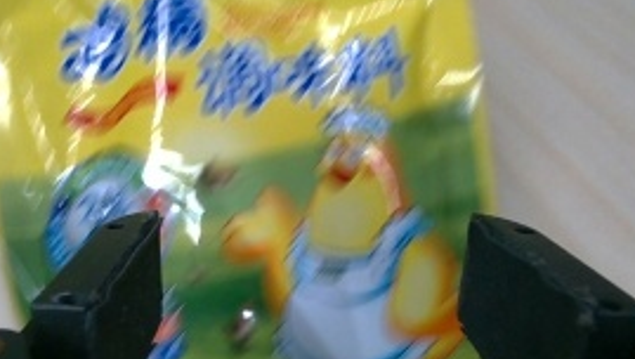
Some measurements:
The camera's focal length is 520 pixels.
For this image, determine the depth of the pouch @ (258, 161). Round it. 0.14 m
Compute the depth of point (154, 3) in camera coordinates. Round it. 0.14 m
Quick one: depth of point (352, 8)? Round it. 0.15 m
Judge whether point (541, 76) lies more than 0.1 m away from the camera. Yes
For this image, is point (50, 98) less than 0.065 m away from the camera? No
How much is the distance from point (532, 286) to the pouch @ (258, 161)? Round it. 0.08 m
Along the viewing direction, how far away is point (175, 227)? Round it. 0.14 m
